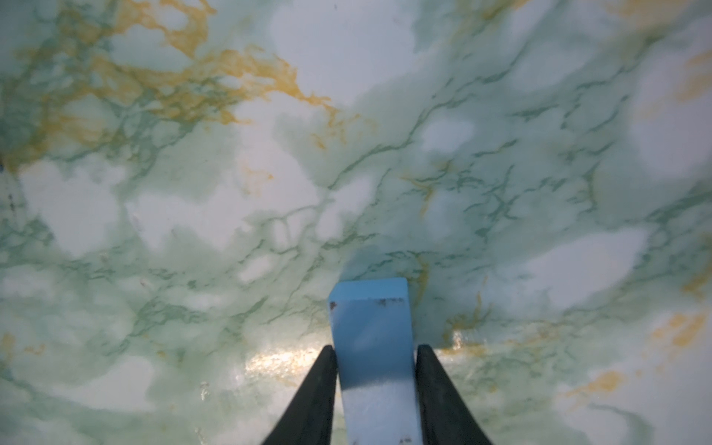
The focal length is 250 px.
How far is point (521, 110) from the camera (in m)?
0.085
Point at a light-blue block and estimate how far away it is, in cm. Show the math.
Position in the image: (369, 306)
Endpoints: (338, 367), (414, 360)
Span in pixels = √((414 − 338)² + (367 − 360)²) = 76 px
True span ≈ 2.6 cm
Depth = focal length × true span ÷ span in pixels = 250 × 2.6 ÷ 76 = 8.6 cm
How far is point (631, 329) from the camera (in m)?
0.093
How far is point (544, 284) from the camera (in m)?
0.094
